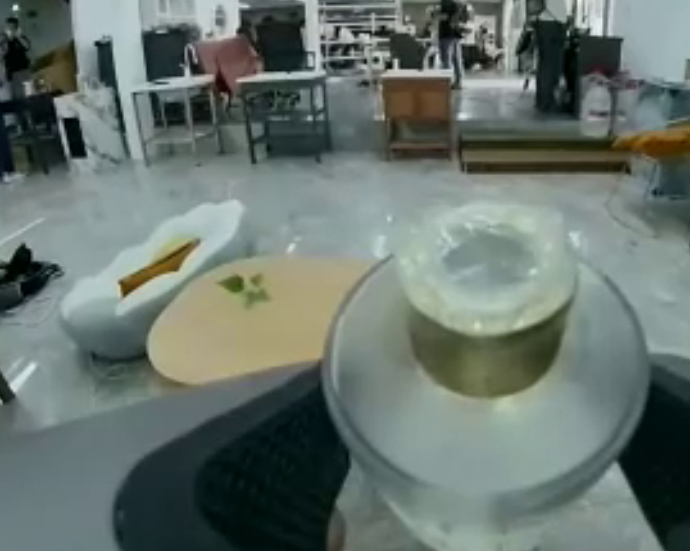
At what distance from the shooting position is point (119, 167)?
165.36 inches

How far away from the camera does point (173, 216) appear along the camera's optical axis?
297.5cm

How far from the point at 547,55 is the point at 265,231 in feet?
11.111

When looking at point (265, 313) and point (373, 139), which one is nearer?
point (265, 313)

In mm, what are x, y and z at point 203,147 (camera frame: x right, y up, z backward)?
(-1723, 1419, -4582)

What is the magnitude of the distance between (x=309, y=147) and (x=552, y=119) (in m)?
2.608

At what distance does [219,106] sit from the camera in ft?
14.063

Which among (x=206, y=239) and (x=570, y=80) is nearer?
(x=206, y=239)

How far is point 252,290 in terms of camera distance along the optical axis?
1184mm

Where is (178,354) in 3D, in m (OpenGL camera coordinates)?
(-0.417, -0.205, -1.030)

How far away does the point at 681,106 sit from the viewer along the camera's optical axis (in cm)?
184.0

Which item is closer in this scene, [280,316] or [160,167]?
[280,316]

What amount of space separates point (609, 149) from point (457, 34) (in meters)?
3.077

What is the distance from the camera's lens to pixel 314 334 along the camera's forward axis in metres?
1.018

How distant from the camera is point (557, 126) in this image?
10.583ft

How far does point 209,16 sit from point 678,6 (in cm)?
715.3

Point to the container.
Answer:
[483, 365]

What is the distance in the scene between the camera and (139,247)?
217.8 centimetres
